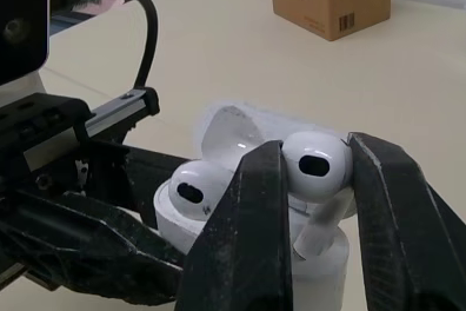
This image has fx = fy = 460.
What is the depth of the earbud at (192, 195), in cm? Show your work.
Actual span ~ 1.4 cm
Edges: (183, 215), (209, 162)
Span in pixels = sqrt((209 - 183)**2 + (215 - 162)**2) = 59 px
Distance from the camera = focal length * actual span / span in pixels = 460 * 1.4 / 59 = 10.9 cm
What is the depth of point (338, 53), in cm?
57.0
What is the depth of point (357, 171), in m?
0.090
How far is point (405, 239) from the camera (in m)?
0.064
